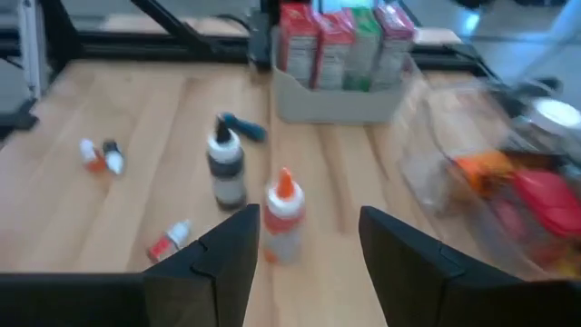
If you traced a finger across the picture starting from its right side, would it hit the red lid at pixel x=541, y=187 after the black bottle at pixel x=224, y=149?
No.
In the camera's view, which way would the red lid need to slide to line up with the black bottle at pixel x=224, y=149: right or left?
Left.
